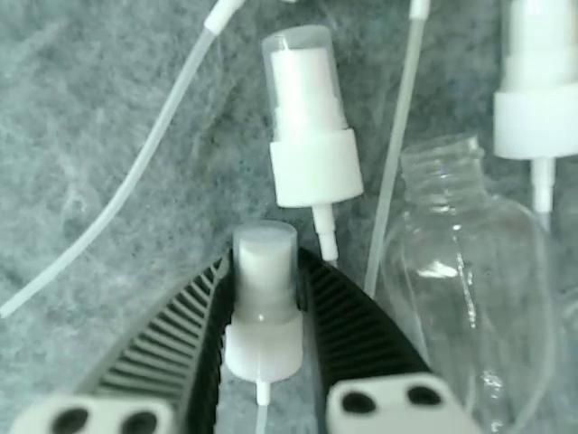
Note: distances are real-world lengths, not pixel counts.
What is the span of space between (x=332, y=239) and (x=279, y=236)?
0.051 ft

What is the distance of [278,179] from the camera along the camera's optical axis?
111 mm

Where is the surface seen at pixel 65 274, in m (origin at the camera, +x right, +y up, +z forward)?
(-0.069, -0.017, 0.127)

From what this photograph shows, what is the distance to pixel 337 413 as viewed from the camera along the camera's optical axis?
0.071m

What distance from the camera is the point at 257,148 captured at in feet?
0.388

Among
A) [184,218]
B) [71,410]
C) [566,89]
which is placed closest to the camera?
[71,410]

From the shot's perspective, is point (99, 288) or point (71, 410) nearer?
point (71, 410)

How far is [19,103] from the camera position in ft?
0.379

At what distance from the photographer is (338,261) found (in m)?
0.126

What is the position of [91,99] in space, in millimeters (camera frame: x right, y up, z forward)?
(-55, 34, 115)

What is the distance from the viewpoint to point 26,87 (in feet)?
0.376

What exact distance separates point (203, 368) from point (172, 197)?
5.4cm

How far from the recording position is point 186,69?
114 mm

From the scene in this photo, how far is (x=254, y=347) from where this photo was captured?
120 mm

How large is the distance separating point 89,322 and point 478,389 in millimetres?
129

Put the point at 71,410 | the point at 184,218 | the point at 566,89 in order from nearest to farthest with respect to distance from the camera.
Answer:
1. the point at 71,410
2. the point at 566,89
3. the point at 184,218

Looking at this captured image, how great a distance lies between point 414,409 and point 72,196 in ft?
0.351

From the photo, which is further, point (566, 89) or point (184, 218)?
point (184, 218)

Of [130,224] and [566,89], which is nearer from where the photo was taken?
[566,89]

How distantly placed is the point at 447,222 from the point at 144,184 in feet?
0.299

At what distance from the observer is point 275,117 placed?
0.111 m

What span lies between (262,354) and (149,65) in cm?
8.8

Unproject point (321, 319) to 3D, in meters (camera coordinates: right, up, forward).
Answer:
(0.008, -0.024, 0.099)
